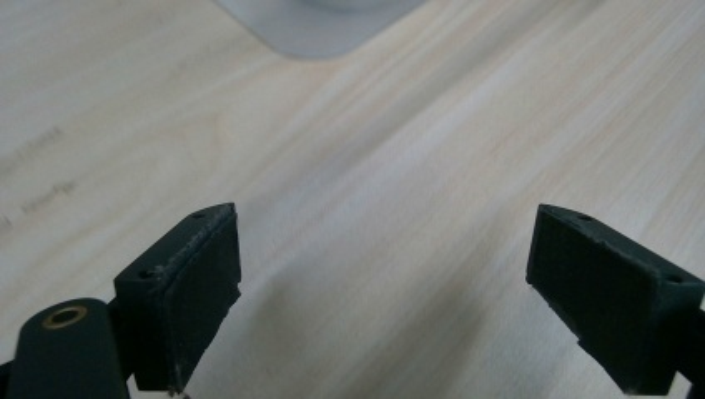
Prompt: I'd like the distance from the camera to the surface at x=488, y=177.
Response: Approximately 13.7 cm.

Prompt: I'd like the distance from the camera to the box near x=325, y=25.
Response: Approximately 17.1 cm.

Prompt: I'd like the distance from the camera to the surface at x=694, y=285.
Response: Approximately 6.1 cm.

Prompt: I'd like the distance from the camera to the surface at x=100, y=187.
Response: Approximately 13.3 cm.

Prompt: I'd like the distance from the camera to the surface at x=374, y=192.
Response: Approximately 13.4 cm.

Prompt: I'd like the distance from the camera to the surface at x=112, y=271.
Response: Approximately 12.0 cm.

